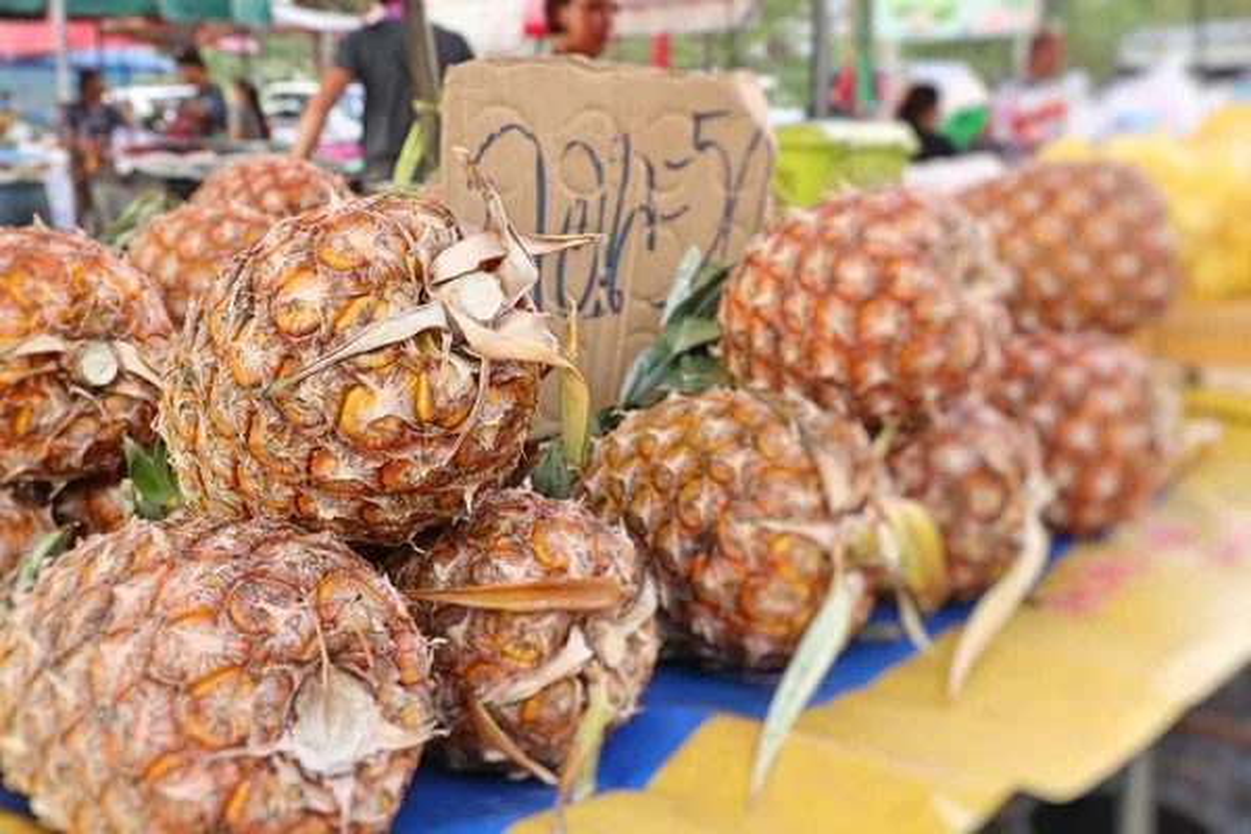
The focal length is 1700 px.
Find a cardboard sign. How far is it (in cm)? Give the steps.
Pixel: (614, 184)
Endpoints: (472, 63), (734, 259)
Span in pixels = sqrt((734 - 472)**2 + (259 - 63)**2) = 327 px
True span ~ 15.5 cm
Distance from the camera = focal length * true span / span in pixels = 1700 * 15.5 / 327 = 80.6 cm
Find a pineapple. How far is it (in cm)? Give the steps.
Pixel: (361, 368)
Endpoints: (174, 468), (586, 238)
Span in pixels = sqrt((586 - 174)**2 + (468 - 238)**2) = 472 px
True span ~ 16.3 cm
Distance from the camera = focal length * true span / span in pixels = 1700 * 16.3 / 472 = 58.7 cm
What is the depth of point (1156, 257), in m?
1.158
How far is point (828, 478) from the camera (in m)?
0.736
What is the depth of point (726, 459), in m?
0.738
